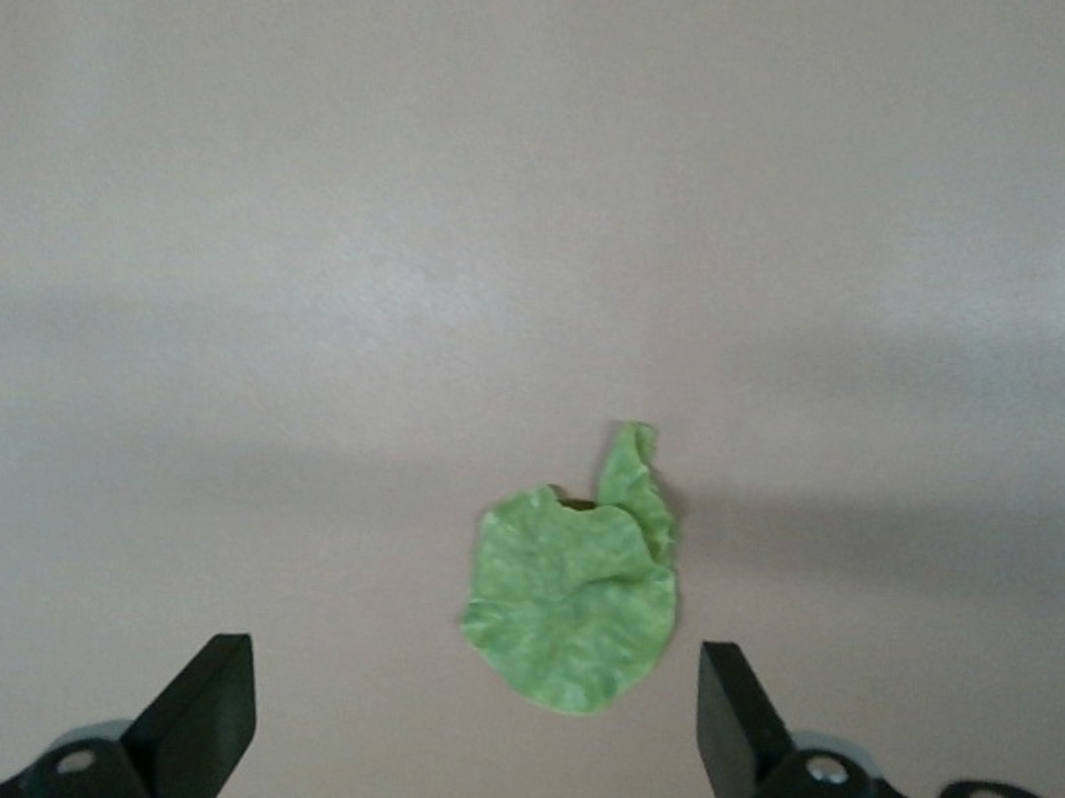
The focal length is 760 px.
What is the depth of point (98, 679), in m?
0.435
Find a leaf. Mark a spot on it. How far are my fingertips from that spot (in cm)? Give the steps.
Where the fingertips would meet: pixel (477, 678), depth ≈ 16.4 cm
Leaf: pixel (578, 590), depth ≈ 37.8 cm
Ahead = object depth − fingertip depth = 37.8 − 16.4 = 21.4 cm
Right of the fingertips ≈ 3.7 cm
Down from the fingertips ≈ 3.7 cm
Straight-line distance = √(ahead² + right² + down²) = √(21.4² + 3.7² + 3.7²) = 22.0 cm
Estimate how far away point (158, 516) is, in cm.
41.9
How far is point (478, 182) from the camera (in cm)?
37.4
